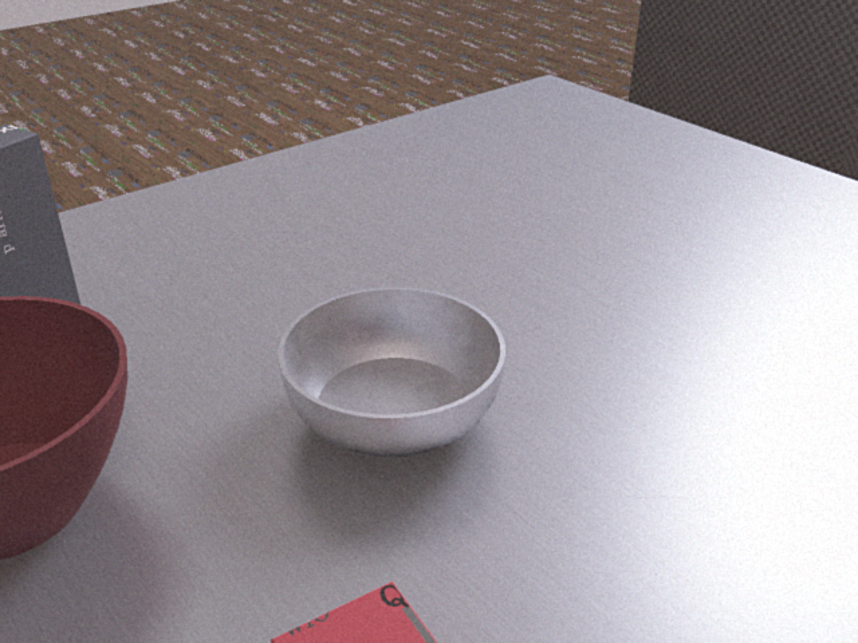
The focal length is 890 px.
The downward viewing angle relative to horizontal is 33°.
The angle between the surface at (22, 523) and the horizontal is 64°.
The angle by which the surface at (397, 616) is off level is 0°.
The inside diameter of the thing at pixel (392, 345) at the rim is 3.8 inches.
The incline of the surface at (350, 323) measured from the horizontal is 74°.
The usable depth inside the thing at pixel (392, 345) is 1.3 inches.
